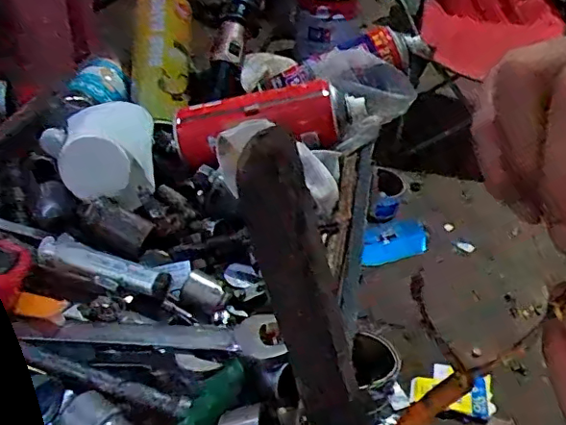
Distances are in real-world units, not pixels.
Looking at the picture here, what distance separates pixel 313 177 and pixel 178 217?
130mm

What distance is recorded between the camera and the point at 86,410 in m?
0.35

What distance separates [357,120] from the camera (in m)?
0.54

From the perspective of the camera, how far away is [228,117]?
20.79 inches

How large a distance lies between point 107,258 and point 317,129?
23.5 centimetres

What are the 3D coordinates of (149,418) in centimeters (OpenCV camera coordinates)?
(-9.4, 14.5, 38.1)

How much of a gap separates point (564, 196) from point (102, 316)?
333 mm

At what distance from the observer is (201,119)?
0.53 metres

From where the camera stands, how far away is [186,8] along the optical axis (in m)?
0.60

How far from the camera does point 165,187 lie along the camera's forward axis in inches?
21.29

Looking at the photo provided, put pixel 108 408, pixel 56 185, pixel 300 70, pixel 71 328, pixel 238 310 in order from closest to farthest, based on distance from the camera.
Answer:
1. pixel 108 408
2. pixel 71 328
3. pixel 238 310
4. pixel 56 185
5. pixel 300 70

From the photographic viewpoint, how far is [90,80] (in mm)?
586

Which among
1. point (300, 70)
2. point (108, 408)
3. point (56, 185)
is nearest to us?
point (108, 408)

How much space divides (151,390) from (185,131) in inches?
10.42

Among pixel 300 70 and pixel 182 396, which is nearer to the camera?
pixel 182 396

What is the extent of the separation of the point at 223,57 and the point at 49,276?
1.068ft

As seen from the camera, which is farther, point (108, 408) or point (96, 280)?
point (96, 280)

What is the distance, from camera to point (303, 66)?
1.914ft

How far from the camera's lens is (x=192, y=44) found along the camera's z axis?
61.7cm

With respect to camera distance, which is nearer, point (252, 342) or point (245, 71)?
point (252, 342)

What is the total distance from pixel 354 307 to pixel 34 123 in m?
0.37

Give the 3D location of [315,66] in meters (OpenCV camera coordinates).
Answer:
(0.035, -0.155, 0.574)

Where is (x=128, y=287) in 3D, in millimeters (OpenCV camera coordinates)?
(-119, 57, 415)
